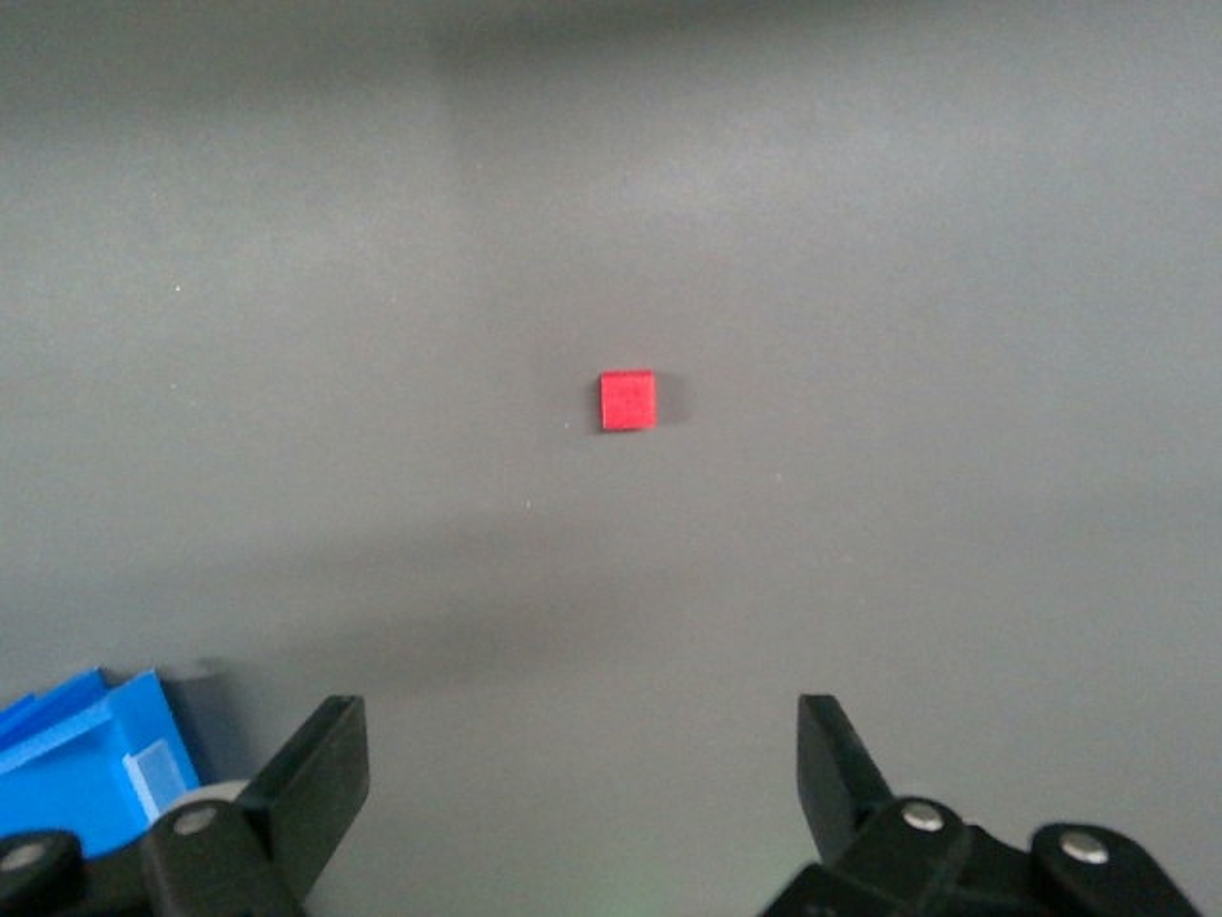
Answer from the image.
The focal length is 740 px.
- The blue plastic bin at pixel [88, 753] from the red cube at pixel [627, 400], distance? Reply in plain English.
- Close to 20 in.
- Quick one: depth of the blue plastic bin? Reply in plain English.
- Depth: 23 in.
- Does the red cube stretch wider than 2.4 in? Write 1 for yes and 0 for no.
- 0
